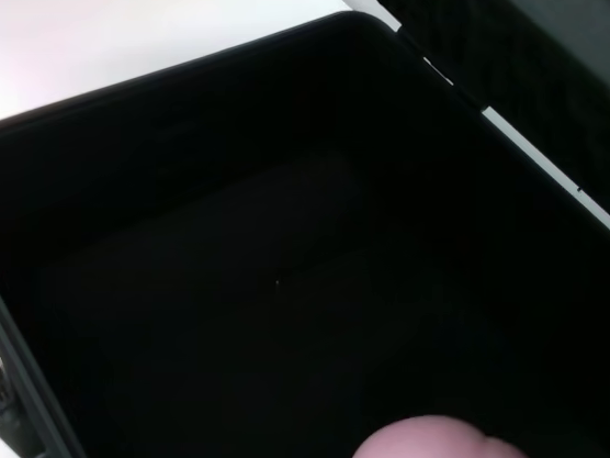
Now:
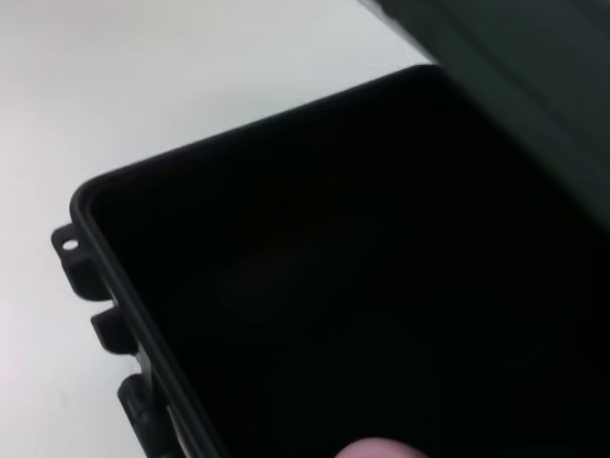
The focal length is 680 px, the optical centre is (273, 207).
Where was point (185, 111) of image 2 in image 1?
[90, 66]
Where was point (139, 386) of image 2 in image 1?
[0, 381]
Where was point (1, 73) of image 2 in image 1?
out of view
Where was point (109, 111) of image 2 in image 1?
[1, 64]
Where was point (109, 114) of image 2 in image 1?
[1, 68]
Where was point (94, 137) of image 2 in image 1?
out of view
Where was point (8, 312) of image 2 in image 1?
out of view
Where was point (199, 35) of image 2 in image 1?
out of view
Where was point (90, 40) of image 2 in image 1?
out of view
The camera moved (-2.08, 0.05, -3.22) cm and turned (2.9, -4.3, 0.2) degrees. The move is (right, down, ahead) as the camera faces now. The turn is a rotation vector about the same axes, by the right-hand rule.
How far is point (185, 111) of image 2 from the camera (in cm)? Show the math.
Same point in image 1: (90, 66)
Lens distortion: small
Without the rotation = (90, 66) rotated by (-2.9, 4.3, -0.2) degrees = (145, 104)
Shift in x = 145 - 185 = -40 px
Pixels from centre = 145 - 273 = -128 px
Depth = (focal length * move right - pixels from centre * move ahead) / shift = (680 * (-2.08) - (-128) * (-3.22)) / (-40) = (-1414.4 - 412.16) / (-40) = -1826.56 / (-40) = 45.7 cm
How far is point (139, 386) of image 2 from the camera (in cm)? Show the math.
Same point in image 1: (0, 381)
Lens distortion: small
Without the rotation = (0, 381) rotated by (-2.9, 4.3, -0.2) degrees = (55, 414)
Shift in x = 55 - 139 = -84 px
Pixels from centre = 55 - 273 = -218 px
Depth = (focal length * move right - pixels from centre * move ahead) / shift = (680 * (-2.08) - (-218) * (-3.22)) / (-84) = (-1414.4 - 701.96) / (-84) = -2116.36 / (-84) = 25.2 cm
